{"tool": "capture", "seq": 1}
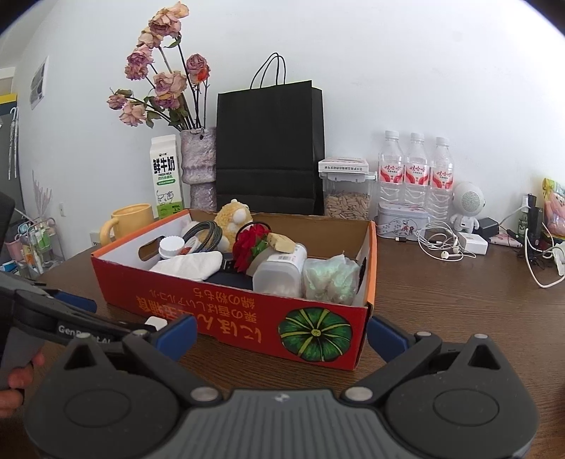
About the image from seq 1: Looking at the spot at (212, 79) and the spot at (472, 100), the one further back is the spot at (212, 79).
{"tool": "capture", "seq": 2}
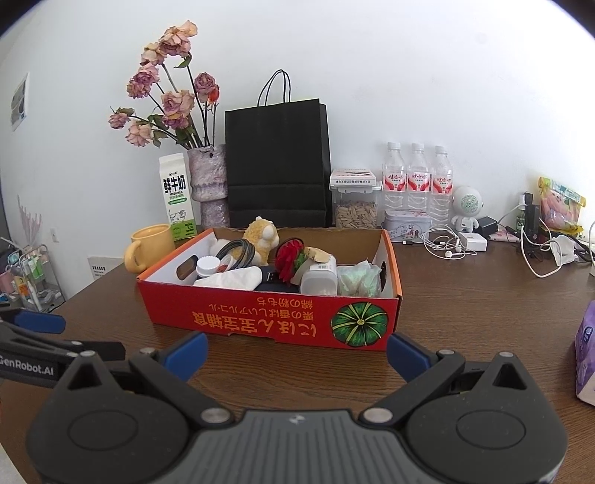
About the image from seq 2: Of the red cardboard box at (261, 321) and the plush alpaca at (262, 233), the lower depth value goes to the red cardboard box.
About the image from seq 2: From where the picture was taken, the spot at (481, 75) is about 473 mm away.
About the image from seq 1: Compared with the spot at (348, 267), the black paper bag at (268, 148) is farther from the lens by 287 mm.
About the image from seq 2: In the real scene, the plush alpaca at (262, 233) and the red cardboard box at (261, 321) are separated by 190 mm, point to point.
